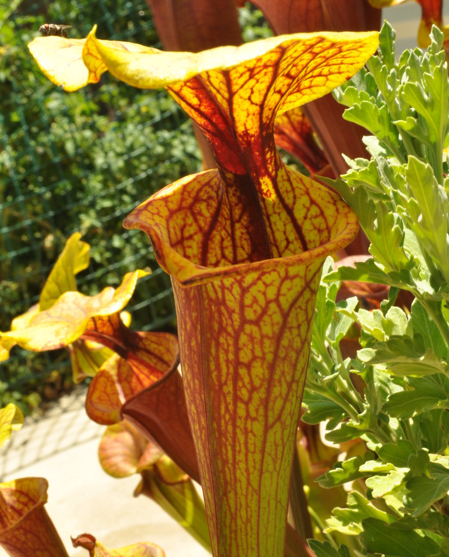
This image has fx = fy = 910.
Q1. farther from camera: the point at x=254, y=322 or the small fly @ x=54, y=30?
1) the small fly @ x=54, y=30
2) the point at x=254, y=322
A1. 1

Q2. Need to know the nearer one: the point at x=169, y=206 or the point at x=115, y=322.
1) the point at x=115, y=322
2) the point at x=169, y=206
A2. 2

Q3. Find out if the pitcher plant mouth opening @ x=202, y=237 is farther than 20 inches from the camera
1) Yes
2) No
A3. 2

Q4. depth of the point at x=303, y=304
1) 8.3 inches
2) 4.1 inches
3) 2.1 inches
4) 16.7 inches
A4. 1

